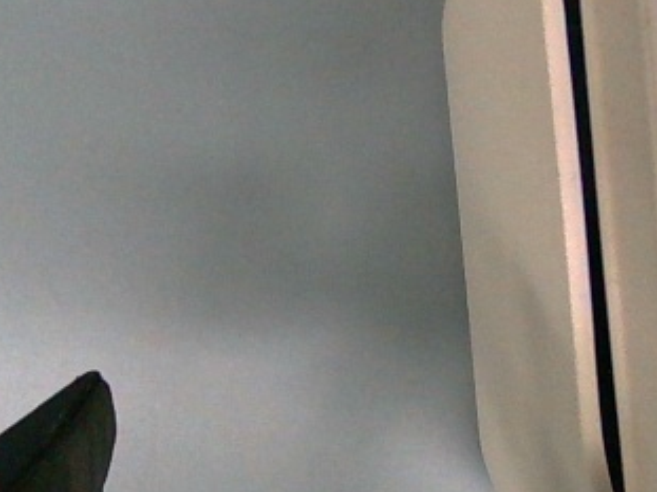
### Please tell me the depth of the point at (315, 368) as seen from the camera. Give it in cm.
27.3 cm

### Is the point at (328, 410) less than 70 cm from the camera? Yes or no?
Yes

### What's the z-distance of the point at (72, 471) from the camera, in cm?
9.1 cm

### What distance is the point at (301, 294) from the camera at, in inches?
10.8 in

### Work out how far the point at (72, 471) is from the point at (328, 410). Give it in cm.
18.6 cm

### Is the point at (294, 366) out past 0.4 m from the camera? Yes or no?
No

